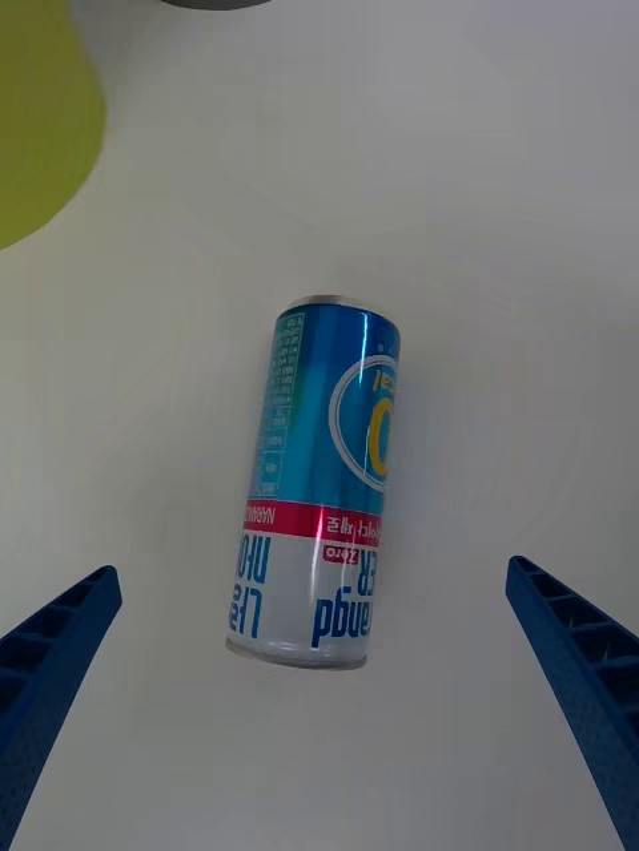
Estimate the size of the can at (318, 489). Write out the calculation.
True span ≈ 13.0 cm
Endpoints: (293, 665), (346, 299)
Span in pixels = √((346 - 293)² + (665 - 299)²) = 370 px
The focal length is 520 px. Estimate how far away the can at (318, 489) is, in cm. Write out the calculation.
Depth = focal length × true span / span in pixels = 520 × 13.0 / 370 = 18.3 cm
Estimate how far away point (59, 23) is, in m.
0.23
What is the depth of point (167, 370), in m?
0.25
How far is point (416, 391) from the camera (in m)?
0.24
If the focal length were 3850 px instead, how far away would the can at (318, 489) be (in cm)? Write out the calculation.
Depth = focal length × true span / span in pixels = 3850 × 13.0 / 370 = 135.3 cm
